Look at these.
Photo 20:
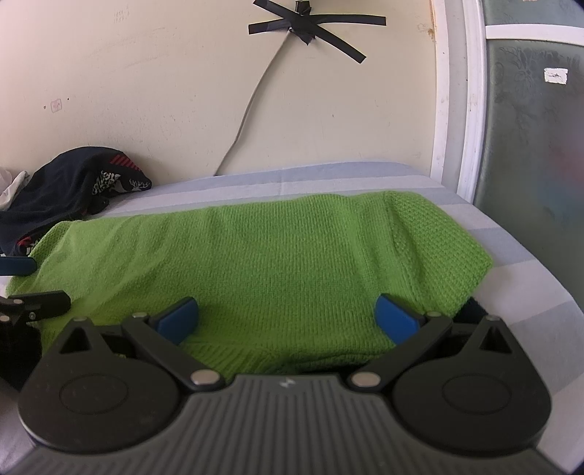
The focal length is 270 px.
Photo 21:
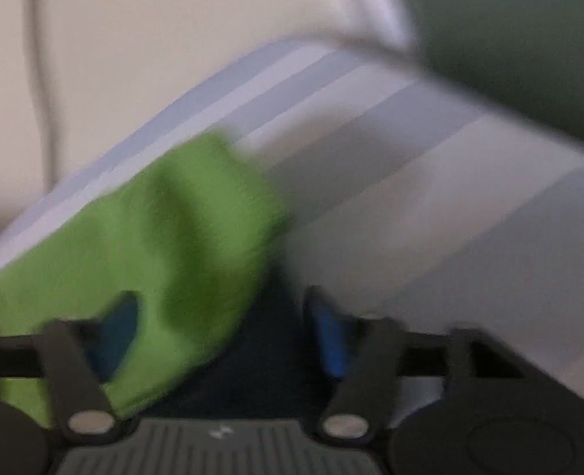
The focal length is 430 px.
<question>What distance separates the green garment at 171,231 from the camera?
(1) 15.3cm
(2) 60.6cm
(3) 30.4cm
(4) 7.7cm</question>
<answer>(1)</answer>
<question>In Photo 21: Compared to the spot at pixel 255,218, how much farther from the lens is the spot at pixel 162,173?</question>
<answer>2.4cm</answer>
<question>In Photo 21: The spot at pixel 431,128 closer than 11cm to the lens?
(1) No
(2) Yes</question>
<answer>(1)</answer>
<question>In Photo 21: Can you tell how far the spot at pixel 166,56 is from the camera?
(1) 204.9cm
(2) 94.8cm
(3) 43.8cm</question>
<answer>(3)</answer>
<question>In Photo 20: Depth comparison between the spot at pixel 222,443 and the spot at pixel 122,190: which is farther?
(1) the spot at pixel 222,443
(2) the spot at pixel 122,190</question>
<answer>(2)</answer>
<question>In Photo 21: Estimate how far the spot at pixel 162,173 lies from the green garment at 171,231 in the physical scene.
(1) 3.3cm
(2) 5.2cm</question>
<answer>(1)</answer>
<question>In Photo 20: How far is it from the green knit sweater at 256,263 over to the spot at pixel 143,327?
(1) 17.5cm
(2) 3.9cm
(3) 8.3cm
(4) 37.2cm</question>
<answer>(3)</answer>
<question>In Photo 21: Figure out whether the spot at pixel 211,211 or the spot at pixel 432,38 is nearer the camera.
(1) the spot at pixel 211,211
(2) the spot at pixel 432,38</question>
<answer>(1)</answer>
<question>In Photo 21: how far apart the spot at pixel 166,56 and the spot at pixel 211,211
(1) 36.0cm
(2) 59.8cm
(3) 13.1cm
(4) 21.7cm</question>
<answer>(1)</answer>
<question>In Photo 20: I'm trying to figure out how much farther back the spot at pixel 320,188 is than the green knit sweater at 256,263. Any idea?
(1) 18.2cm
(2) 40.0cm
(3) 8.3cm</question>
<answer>(1)</answer>
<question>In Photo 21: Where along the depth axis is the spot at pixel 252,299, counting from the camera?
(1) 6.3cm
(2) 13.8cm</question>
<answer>(2)</answer>
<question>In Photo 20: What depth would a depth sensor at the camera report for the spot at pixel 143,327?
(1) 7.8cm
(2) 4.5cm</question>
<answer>(1)</answer>
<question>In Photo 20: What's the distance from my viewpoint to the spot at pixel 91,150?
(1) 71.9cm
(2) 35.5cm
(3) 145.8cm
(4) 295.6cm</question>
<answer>(2)</answer>
